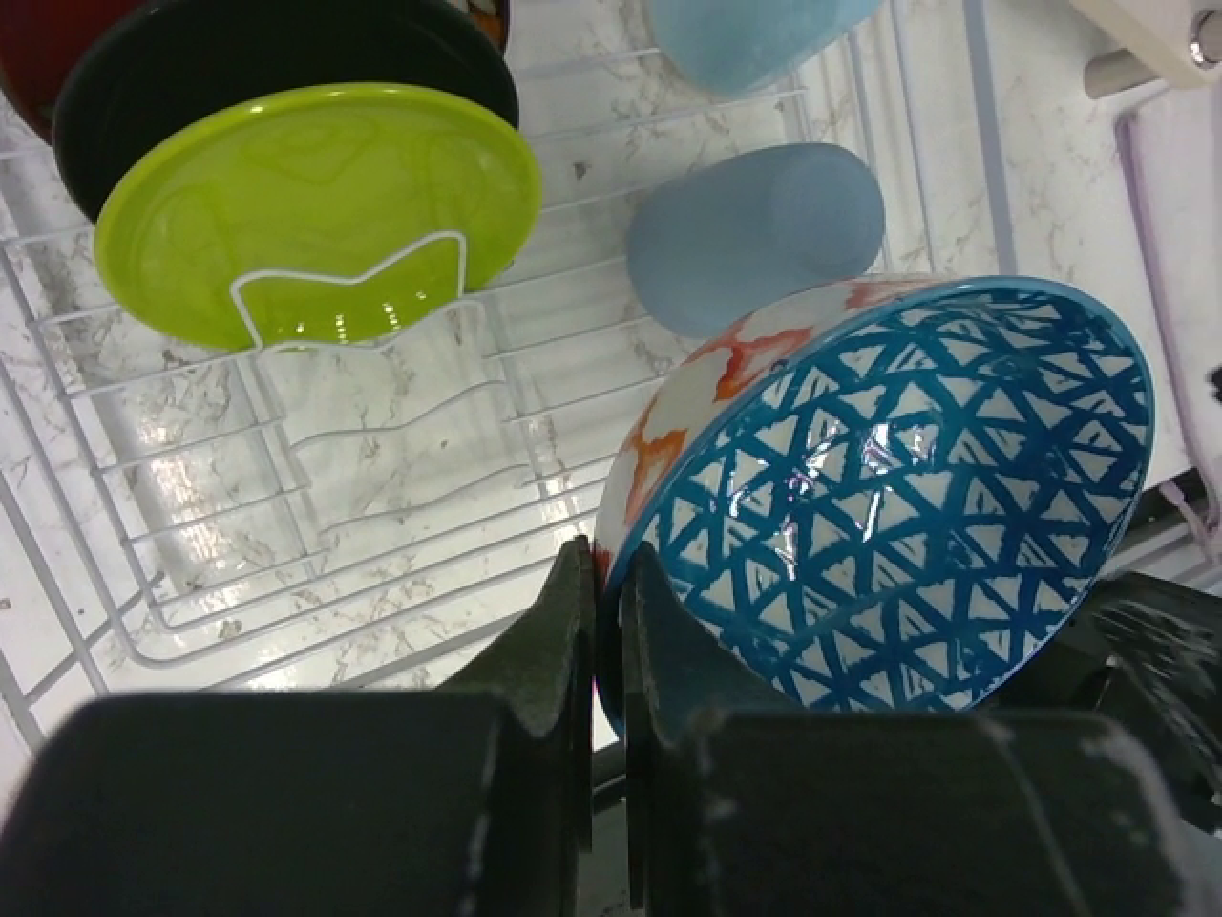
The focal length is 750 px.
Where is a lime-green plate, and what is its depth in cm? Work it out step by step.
Pixel: (319, 182)
Edge pixels: (98, 229), (540, 200)
Span in the image = √((540 − 98)² + (229 − 200)²) = 443 px
True span ≈ 14.2 cm
Depth = focal length × true span / span in the image = 750 × 14.2 / 443 = 24.0 cm
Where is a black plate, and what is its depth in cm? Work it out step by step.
Pixel: (180, 62)
Edge pixels: (55, 127), (479, 30)
Span in the image = √((479 − 55)² + (127 − 30)²) = 435 px
True span ≈ 12.4 cm
Depth = focal length × true span / span in the image = 750 × 12.4 / 435 = 21.4 cm
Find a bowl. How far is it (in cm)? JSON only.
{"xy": [884, 478], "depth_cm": 18.7}
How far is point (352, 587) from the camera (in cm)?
35.8
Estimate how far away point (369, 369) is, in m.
0.35
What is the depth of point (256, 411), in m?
0.33
